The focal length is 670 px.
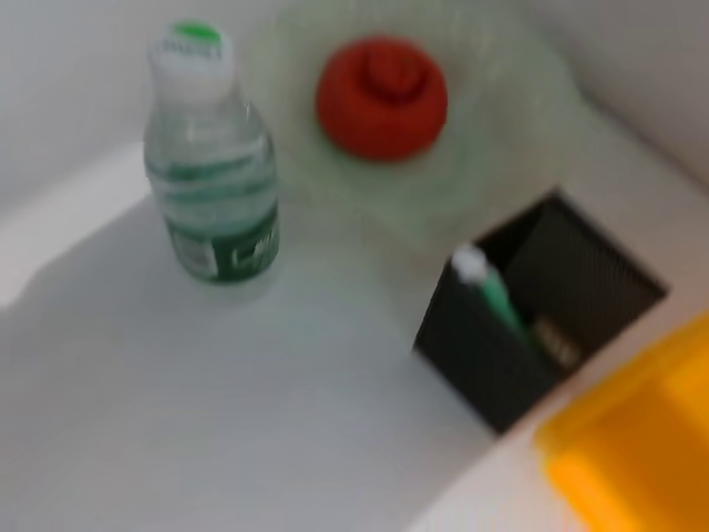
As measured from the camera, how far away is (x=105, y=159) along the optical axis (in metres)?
0.443

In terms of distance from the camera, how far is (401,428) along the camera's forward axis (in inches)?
14.60

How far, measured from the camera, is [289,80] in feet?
1.483

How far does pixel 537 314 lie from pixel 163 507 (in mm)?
221

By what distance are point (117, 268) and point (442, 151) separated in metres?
0.229

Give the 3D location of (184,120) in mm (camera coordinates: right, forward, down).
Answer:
(-77, 293, -64)

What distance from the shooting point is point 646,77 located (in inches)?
18.07

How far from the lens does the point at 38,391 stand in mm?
361

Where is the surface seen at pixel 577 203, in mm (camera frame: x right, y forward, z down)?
(149, 464, -44)

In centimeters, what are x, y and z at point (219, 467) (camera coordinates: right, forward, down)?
(-7.4, 35.1, 10.4)

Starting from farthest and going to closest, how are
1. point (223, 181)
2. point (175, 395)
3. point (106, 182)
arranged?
point (106, 182)
point (175, 395)
point (223, 181)

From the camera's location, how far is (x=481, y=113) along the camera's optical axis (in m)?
0.483

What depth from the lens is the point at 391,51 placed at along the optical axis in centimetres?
44.0

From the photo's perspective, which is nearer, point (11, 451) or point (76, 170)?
point (11, 451)

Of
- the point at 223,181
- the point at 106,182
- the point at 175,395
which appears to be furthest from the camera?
the point at 106,182

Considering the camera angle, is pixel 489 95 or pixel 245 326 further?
pixel 489 95

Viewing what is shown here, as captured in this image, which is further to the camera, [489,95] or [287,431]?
[489,95]

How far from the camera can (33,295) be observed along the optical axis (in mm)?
388

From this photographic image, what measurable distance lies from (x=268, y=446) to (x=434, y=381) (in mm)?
100

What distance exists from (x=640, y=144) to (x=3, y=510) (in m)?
0.461

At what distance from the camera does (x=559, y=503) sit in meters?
0.359

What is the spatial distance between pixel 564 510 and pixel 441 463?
68 mm

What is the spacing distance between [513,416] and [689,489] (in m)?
0.116
